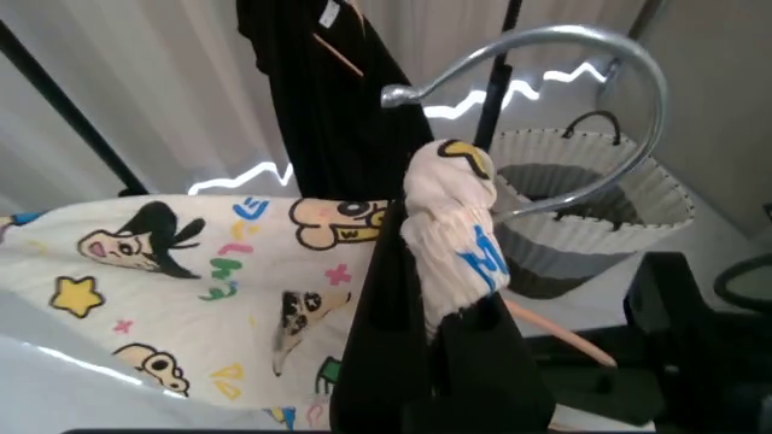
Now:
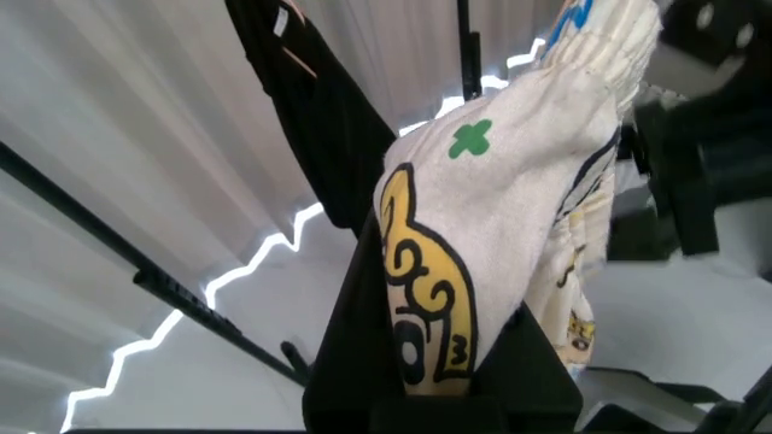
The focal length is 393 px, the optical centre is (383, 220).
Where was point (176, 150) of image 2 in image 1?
[197, 53]
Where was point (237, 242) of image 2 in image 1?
[230, 156]
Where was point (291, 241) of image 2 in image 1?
[281, 175]
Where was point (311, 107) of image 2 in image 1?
[321, 89]
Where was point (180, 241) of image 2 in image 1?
[177, 138]
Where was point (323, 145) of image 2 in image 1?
[323, 123]
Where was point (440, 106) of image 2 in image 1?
[470, 94]
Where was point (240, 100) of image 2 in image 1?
hidden
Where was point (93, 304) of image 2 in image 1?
[80, 168]
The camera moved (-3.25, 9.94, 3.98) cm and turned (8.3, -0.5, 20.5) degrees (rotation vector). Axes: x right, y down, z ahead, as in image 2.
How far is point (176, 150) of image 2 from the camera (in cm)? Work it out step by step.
Same point in image 1: (197, 53)
Lens distortion: small
Without the rotation = (197, 53) rotated by (-8.3, 0.5, -20.5) degrees = (173, 187)
Disparity in y = 187 - 150 = 37 px
Pixels from centre = 187 - 220 = -33 px
Depth = (focal length * move down - pixels from centre * move ahead) / disparity = (393 * 9.94 - (-33) * 3.98) / 37 = (3906.42 - (-131.34)) / 37 = 4037.76 / 37 = 109.1 cm
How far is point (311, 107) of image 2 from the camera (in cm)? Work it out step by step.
Same point in image 1: (321, 89)
Lens distortion: small
Without the rotation = (321, 89) rotated by (-8.3, 0.5, -20.5) degrees = (296, 177)
Disparity in y = 177 - 107 = 70 px
Pixels from centre = 177 - 220 = -43 px
Depth = (focal length * move down - pixels from centre * move ahead) / disparity = (393 * 9.94 - (-43) * 3.98) / 70 = (3906.42 - (-171.14)) / 70 = 4077.56 / 70 = 58.3 cm
